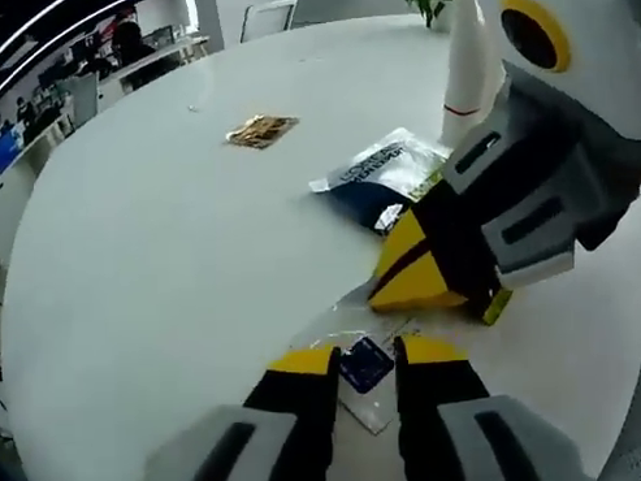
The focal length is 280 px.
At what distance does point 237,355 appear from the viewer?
13.6 cm

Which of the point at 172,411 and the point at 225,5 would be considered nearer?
the point at 172,411

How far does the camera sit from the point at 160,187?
247mm

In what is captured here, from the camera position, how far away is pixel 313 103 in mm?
313

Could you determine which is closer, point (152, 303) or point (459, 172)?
point (459, 172)

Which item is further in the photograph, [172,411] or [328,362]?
[172,411]

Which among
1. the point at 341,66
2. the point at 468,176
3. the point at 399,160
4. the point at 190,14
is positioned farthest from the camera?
the point at 190,14

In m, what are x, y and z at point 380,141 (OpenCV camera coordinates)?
(0.054, -0.091, 0.236)

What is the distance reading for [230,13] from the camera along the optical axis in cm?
182.5

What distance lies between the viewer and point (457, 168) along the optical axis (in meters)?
0.113

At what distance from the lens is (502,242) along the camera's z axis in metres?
0.084

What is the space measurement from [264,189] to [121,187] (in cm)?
20.4

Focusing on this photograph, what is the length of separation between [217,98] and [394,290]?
427 millimetres

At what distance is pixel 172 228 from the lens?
0.205m

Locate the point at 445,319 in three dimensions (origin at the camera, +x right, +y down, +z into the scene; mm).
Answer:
(64, 43, 131)

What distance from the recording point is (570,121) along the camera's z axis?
0.063 meters

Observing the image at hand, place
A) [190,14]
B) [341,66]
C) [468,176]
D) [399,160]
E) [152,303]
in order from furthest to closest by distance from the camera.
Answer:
[190,14], [341,66], [399,160], [152,303], [468,176]

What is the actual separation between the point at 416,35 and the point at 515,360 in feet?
2.753

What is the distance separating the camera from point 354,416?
10.9cm

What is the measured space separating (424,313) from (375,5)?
9.736 ft

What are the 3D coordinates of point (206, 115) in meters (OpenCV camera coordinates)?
(-0.174, -0.178, 0.350)

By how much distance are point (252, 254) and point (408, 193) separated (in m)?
0.114

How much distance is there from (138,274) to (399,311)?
18.8cm
